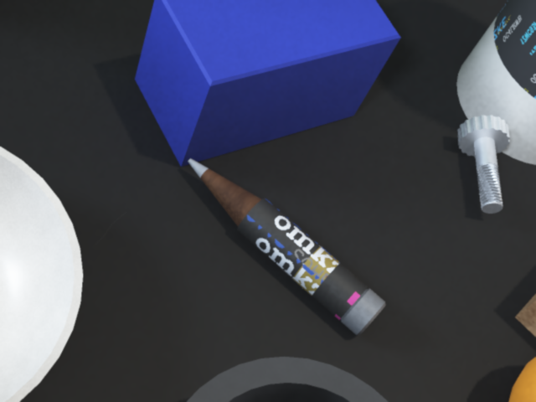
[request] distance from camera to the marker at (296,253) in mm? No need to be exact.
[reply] 370 millimeters.
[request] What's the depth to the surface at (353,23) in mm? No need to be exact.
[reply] 384 millimeters.
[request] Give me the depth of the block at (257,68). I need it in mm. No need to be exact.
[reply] 357 millimeters.
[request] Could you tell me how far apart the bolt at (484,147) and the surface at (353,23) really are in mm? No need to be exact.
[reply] 94 millimeters.
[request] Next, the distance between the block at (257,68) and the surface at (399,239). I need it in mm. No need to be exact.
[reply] 106 millimeters.
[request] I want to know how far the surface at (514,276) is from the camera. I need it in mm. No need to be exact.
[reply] 416 millimeters.
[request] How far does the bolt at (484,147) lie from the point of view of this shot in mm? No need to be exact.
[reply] 429 millimeters.
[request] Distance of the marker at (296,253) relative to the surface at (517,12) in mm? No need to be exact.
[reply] 154 millimeters.
